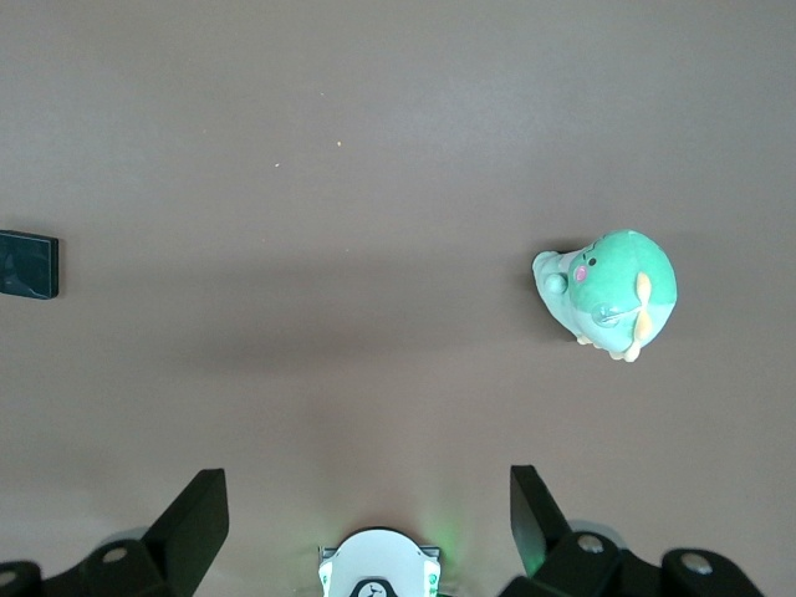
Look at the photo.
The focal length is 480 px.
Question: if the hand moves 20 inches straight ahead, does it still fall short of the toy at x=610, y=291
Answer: No.

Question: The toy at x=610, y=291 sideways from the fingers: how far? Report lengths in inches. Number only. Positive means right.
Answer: +8

